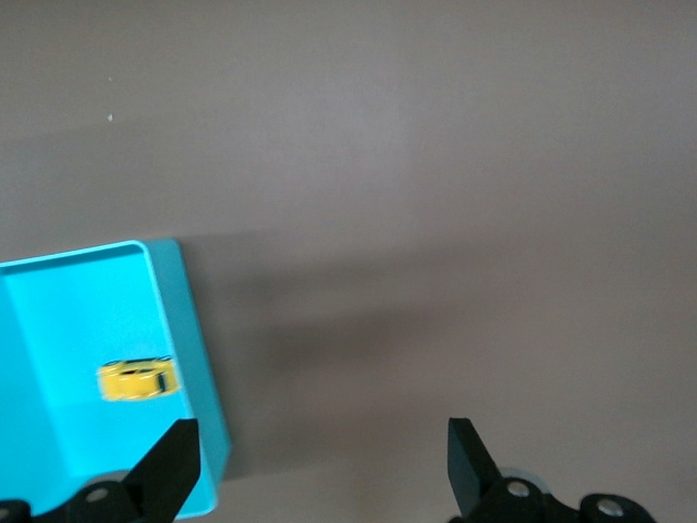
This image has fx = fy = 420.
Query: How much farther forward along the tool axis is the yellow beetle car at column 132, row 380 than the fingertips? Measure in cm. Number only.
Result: 31.8
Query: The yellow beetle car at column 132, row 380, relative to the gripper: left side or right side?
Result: left
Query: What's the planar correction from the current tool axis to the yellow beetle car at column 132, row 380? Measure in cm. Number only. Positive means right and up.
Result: [-24.7, -10.0]
